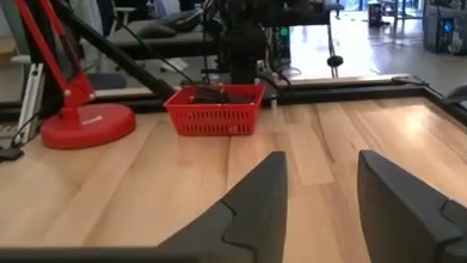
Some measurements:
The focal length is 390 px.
Along the camera's viewing axis, the red plastic bin is 61 cm out.
